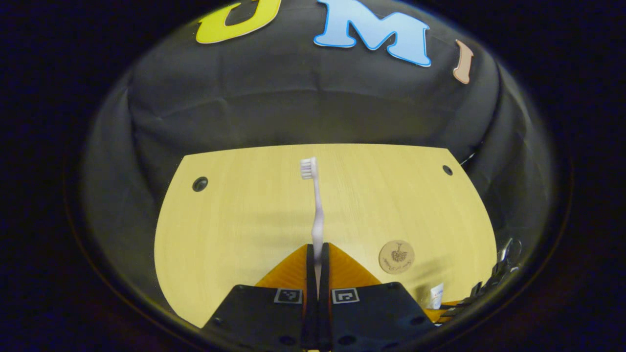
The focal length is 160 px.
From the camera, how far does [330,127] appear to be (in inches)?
21.78

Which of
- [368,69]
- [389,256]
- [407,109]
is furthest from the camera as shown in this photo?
[407,109]

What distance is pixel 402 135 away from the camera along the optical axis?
1.932 ft

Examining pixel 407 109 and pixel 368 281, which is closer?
pixel 368 281

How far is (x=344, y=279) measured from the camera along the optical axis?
8.0cm

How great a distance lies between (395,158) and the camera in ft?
1.723

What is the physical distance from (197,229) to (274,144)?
438 mm

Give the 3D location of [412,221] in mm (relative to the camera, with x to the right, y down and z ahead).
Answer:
(280, 137, 360)

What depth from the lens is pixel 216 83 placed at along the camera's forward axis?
0.363 meters

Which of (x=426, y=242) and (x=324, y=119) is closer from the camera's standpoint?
(x=426, y=242)

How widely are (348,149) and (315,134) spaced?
0.466 ft

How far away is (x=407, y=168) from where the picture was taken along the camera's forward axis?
1.613ft

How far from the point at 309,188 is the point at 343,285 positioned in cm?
35.8

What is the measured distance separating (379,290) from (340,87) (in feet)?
1.815

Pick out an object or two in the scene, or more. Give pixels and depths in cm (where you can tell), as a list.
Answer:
- wooden table (234,225): 34.5 cm
- pale toothbrush (317,215)

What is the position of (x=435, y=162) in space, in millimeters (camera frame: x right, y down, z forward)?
(539, -81, 530)

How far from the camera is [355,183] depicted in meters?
0.445

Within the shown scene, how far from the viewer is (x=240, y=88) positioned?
1.309 ft
